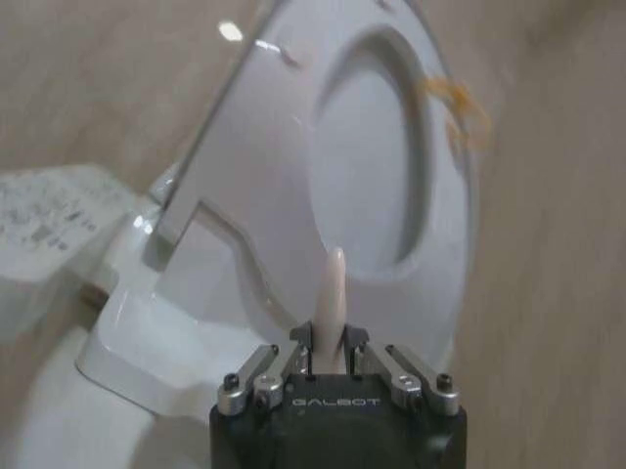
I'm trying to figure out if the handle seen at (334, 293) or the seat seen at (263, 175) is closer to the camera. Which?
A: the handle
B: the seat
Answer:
A
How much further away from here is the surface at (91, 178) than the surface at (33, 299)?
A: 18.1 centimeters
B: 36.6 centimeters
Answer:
A
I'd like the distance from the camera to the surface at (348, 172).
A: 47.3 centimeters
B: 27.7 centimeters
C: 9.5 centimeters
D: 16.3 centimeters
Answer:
A
